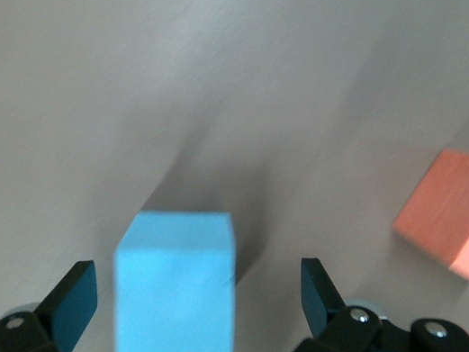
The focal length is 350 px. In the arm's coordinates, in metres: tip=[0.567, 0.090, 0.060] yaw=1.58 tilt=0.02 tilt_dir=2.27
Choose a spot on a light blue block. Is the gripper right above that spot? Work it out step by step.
Light blue block: at (175, 258)
Going straight down, the gripper lands at: (199, 258)
Offset right in the image ≈ -0.011 m
Offset up in the image ≈ 0.001 m
Image right, in the arm's axes = (cos(yaw), sin(yaw)) = (cos(1.58), sin(1.58)) = (-0.009, 1.000)
Image up, in the arm's axes = (-sin(yaw), cos(yaw)) = (-1.000, -0.009)
Move = offset right × image right + offset up × image up = -0.011 × (-0.009, 1.000) + 0.001 × (-1.000, -0.009) = (-0.001, -0.011) m
Goal = tip + move = (0.567, 0.090) + (-0.001, -0.011) = (0.566, 0.079) m
Length of the move = √((-0.001)² + (-0.011)²) = 0.011 m
Lined up (within 0.02 m)? 0.011 < 0.02, so yes
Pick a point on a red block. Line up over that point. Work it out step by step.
Red block: at (455, 216)
Going straight down, the gripper lands at: (199, 258)
Offset right in the image ≈ 0.142 m
Offset up in the image ≈ 0.012 m
Image right, in the arm's axes = (cos(yaw), sin(yaw)) = (cos(1.58), sin(1.58)) = (-0.009, 1.000)
Image up, in the arm's axes = (-sin(yaw), cos(yaw)) = (-1.000, -0.009)
Move = offset right × image right + offset up × image up = 0.142 × (-0.009, 1.000) + 0.012 × (-1.000, -0.009) = (-0.013, 0.142) m
Goal = tip + move = (0.567, 0.090) + (-0.013, 0.142) = (0.554, 0.232) m
Length of the move = √((-0.013)² + 0.142²) = 0.143 m
Lined up already (within 0.02 m)? 0.143 ≥ 0.02, so no
